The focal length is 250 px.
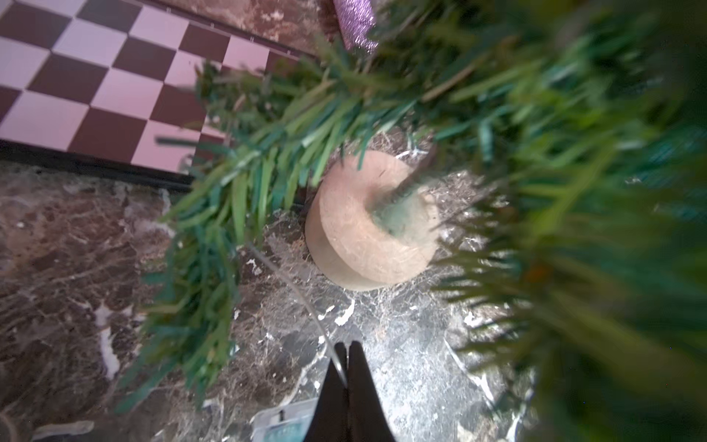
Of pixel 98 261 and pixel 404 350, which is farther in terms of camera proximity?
pixel 404 350

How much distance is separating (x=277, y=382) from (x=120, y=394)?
0.277 feet

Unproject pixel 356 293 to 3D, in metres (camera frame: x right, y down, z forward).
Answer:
(0.007, 0.059, 0.200)

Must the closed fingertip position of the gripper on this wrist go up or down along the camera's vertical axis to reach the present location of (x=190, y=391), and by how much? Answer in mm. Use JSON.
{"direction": "down", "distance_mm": 48}

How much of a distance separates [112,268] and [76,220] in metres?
0.038

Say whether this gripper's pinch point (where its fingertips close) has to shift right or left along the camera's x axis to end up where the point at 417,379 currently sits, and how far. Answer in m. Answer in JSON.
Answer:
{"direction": "right", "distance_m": 0.055}

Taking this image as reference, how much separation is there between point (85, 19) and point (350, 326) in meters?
0.280

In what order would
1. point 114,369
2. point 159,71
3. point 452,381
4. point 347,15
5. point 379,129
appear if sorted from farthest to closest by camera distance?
point 347,15
point 452,381
point 159,71
point 114,369
point 379,129

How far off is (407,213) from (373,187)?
0.029 meters

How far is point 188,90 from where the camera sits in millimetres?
181

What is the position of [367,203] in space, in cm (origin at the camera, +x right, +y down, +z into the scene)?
(1.4, -0.7, 17.1)

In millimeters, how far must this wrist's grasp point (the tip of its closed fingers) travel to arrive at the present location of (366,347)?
104

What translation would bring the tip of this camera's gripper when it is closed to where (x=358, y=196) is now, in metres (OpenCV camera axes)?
(0.008, -0.062, 0.076)

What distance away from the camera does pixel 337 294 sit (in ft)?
0.638

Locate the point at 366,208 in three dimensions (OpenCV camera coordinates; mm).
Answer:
(13, -4, 169)

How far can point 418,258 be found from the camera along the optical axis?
17.1 cm

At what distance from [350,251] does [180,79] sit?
17.1 cm

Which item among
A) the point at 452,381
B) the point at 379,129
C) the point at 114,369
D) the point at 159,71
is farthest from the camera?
the point at 452,381

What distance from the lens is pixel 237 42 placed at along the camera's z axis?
20.9cm

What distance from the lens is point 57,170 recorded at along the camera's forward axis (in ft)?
0.534

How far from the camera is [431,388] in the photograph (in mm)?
193

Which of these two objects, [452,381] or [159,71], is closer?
[159,71]

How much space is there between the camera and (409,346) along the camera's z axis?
0.199m

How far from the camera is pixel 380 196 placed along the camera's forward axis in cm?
16.9

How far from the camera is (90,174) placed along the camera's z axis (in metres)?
0.164

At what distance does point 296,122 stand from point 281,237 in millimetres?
139
